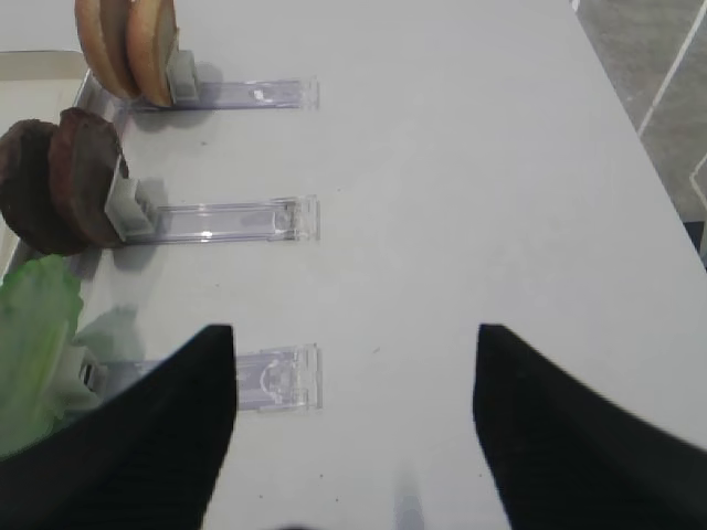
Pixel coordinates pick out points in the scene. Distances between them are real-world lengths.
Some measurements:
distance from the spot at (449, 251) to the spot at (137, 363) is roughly 0.207 m
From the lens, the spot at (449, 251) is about 0.368 m away.
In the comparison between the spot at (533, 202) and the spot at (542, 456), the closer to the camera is the spot at (542, 456).
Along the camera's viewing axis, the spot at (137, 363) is 0.307 m out.
